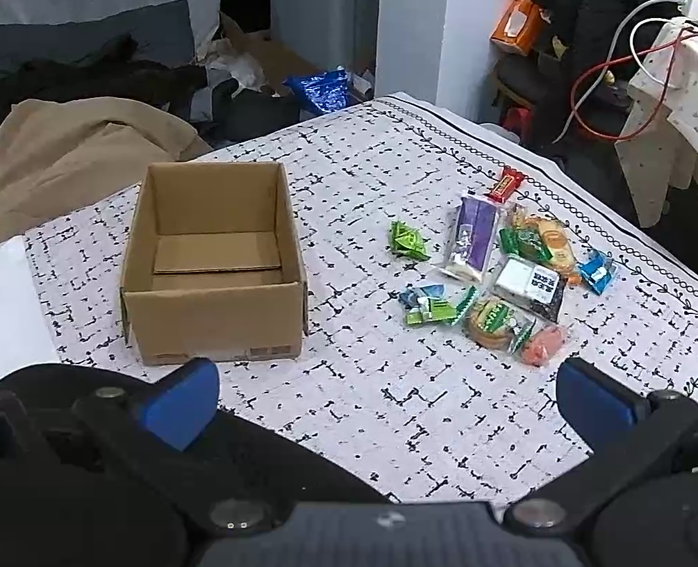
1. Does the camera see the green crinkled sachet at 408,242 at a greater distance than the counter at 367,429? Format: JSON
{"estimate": true}
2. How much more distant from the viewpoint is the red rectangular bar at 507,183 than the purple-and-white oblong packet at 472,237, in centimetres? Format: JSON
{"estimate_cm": 10}
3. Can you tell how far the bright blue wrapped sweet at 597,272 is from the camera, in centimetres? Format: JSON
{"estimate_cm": 55}
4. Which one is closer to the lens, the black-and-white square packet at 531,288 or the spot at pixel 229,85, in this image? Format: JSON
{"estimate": "black-and-white square packet at 531,288"}
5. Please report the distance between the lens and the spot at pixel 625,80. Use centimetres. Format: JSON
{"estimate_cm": 92}
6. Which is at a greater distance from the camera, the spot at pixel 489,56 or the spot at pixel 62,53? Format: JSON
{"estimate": "spot at pixel 62,53"}
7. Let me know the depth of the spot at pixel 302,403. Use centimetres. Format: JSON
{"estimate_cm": 45}
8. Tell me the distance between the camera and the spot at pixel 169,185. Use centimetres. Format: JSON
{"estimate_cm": 55}
